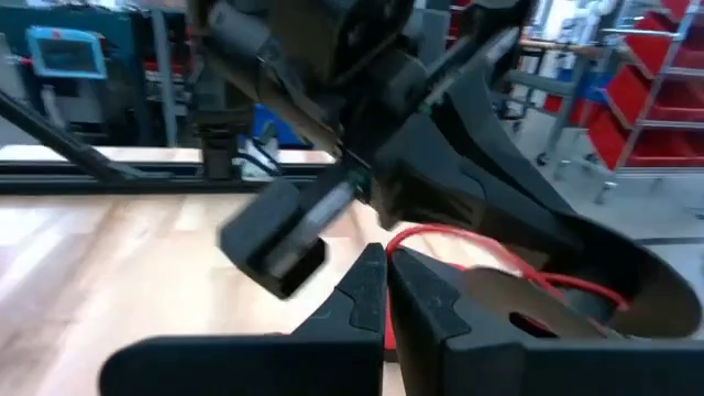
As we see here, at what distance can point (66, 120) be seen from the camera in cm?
213.8

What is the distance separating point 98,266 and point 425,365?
39.3 centimetres

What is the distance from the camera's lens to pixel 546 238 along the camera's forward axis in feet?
0.432

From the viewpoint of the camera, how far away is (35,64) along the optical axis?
1847 mm

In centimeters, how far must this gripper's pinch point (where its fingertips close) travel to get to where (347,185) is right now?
4.7

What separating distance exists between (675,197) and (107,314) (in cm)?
366.2

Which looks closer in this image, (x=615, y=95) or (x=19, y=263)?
(x=19, y=263)

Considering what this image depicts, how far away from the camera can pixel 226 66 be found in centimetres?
19.3

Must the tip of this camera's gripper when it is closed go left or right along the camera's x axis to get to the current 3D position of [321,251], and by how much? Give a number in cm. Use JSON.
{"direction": "left", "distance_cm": 2.5}

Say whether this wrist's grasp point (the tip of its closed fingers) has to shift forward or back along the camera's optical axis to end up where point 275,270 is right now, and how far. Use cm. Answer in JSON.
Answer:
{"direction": "forward", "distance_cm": 2.6}

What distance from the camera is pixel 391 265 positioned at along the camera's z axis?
3.61 inches

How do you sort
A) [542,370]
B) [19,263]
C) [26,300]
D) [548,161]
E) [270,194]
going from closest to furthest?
[542,370]
[270,194]
[26,300]
[19,263]
[548,161]

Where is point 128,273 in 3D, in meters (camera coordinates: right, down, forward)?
(-0.223, 0.073, 0.349)

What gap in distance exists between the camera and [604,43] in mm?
2567

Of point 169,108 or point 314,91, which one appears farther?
point 169,108

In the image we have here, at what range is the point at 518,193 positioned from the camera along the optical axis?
0.134 meters

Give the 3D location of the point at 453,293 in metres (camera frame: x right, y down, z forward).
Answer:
(0.021, 0.020, 0.075)

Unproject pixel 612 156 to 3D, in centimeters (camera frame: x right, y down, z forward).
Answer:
(183.7, -30.7, 250.9)

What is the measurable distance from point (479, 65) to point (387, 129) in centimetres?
4.6

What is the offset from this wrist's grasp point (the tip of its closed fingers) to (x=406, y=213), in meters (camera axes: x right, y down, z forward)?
(0.013, -0.012, 0.050)

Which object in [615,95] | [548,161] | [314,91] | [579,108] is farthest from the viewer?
[548,161]

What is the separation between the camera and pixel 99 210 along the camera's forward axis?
443 millimetres

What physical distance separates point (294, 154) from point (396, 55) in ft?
1.758

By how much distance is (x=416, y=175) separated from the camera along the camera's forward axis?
134 millimetres

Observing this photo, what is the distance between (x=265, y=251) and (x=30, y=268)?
0.359m

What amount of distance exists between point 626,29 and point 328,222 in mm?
3122

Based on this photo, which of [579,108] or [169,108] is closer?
[169,108]
